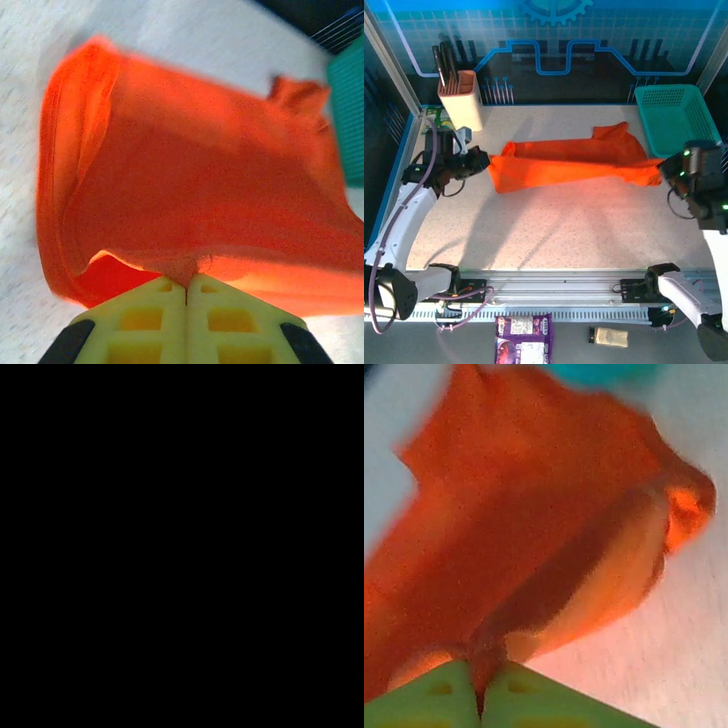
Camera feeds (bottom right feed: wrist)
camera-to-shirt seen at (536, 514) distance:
44.4 centimeters
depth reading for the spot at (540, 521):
44.1 centimeters
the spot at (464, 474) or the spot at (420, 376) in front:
The spot at (464, 474)
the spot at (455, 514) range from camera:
49.5 centimeters
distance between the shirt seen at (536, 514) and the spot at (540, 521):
0.8 centimeters
